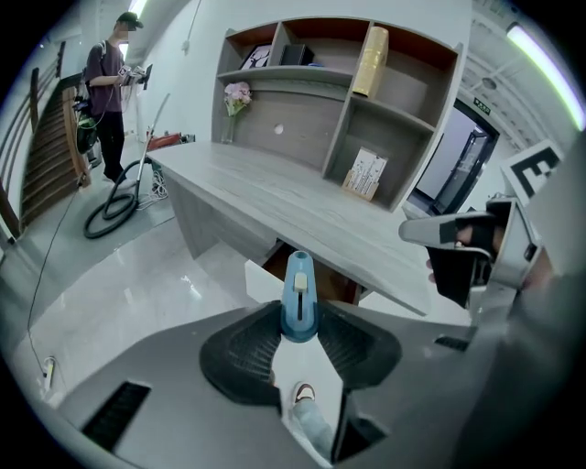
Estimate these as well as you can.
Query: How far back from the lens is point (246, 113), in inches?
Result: 21.6 inches
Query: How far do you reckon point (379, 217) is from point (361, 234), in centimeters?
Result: 13.4 centimeters
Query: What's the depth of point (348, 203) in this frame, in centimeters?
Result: 33.8 centimeters
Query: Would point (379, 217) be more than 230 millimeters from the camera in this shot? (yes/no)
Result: yes
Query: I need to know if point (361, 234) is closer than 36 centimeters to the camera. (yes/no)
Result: yes
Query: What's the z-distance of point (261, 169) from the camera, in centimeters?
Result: 38.2 centimeters
